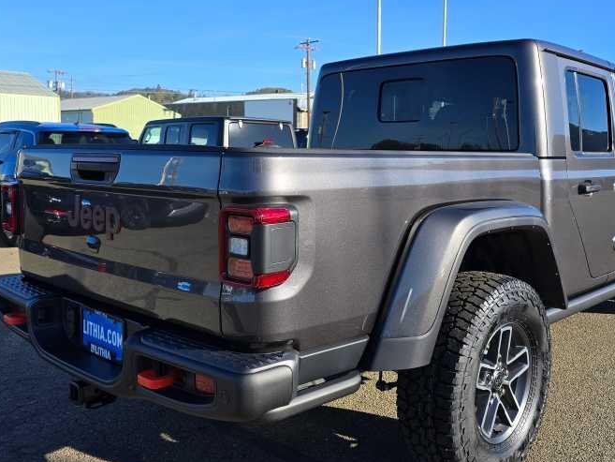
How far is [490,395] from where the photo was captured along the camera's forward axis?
9.46ft

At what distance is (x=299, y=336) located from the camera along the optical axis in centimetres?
228

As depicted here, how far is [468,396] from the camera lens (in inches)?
104

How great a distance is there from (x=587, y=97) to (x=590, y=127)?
0.18 metres

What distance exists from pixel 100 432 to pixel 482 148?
2.51 metres

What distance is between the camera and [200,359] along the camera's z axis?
224cm

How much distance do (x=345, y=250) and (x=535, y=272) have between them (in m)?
1.41

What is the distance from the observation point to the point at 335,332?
7.82 ft

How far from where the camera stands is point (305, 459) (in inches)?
124

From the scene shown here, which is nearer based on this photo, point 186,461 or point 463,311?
point 463,311

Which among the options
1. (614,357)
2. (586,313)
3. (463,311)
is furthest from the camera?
(586,313)

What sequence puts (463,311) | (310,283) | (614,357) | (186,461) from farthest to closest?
(614,357) → (186,461) → (463,311) → (310,283)

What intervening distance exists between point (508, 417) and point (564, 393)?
3.37ft

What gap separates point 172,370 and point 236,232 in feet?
1.94

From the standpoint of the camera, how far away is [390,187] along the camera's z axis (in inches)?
98.2

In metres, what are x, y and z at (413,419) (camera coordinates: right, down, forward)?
(0.43, 0.75, 2.64)

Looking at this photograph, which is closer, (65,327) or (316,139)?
(65,327)

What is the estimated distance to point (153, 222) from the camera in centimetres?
249

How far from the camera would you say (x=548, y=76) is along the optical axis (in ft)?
11.3

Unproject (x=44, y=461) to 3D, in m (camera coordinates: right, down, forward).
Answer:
(-1.21, 1.06, 3.20)

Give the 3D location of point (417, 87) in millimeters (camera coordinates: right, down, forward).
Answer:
(668, -866, 3920)

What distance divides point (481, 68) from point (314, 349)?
6.70 feet
